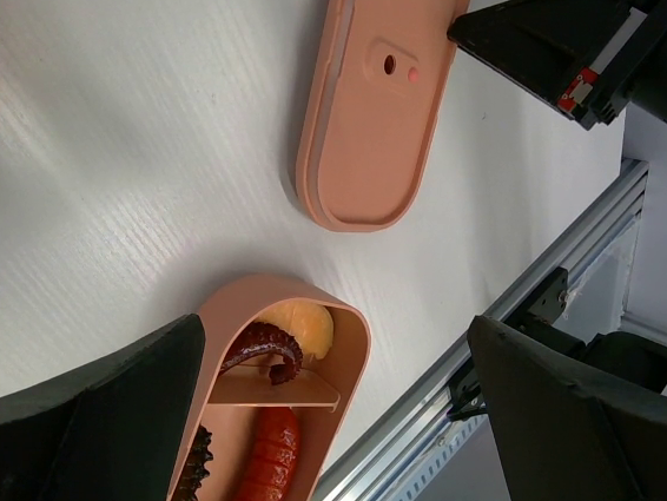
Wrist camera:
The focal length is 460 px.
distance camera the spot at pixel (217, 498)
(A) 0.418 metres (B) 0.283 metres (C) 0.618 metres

(B) 0.283 metres

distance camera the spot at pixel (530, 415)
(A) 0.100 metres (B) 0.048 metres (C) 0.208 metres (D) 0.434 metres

(A) 0.100 metres

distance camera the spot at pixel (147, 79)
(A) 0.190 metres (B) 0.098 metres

(A) 0.190 metres

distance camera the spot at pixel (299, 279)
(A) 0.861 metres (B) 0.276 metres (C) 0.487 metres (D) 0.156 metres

(B) 0.276 metres

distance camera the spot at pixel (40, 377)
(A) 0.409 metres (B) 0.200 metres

(B) 0.200 metres

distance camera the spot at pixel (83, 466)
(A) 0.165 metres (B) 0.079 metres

(B) 0.079 metres

